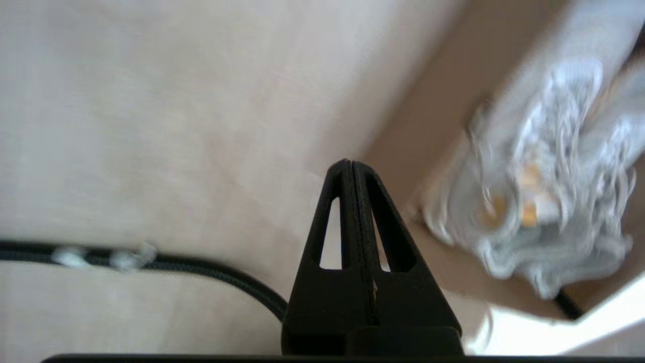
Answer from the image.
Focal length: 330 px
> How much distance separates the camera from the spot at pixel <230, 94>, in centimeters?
Depth: 33.0 centimeters.
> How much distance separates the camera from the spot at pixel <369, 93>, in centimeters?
Depth: 35.1 centimeters.
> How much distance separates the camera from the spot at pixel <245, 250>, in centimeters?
Depth: 43.5 centimeters.
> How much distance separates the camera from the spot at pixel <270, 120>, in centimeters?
Depth: 35.0 centimeters.
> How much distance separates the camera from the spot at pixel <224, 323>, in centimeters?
Depth: 50.4 centimeters.
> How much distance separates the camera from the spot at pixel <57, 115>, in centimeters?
Depth: 31.6 centimeters.
